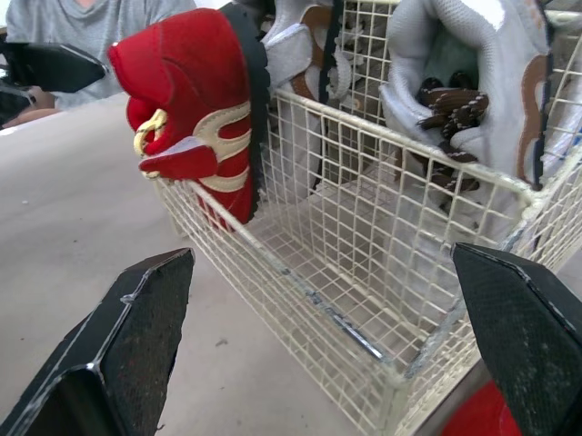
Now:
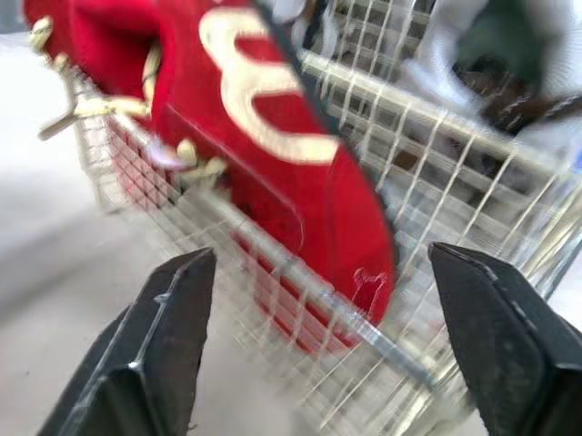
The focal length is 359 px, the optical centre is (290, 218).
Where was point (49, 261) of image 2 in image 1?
hidden
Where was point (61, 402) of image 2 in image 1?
on the gripper
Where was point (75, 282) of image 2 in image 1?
hidden
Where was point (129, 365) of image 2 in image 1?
on the gripper
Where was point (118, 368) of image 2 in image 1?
on the gripper
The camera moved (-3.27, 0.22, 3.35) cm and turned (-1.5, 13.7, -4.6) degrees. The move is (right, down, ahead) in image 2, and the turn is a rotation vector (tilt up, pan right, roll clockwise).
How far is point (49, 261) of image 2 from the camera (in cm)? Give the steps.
Same point in image 1: hidden, so can't triangulate
Depth ≈ 21.0 cm
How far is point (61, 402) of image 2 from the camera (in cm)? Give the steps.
Same point in image 1: it moves with the camera, so can't triangulate
Depth ≈ 5.6 cm
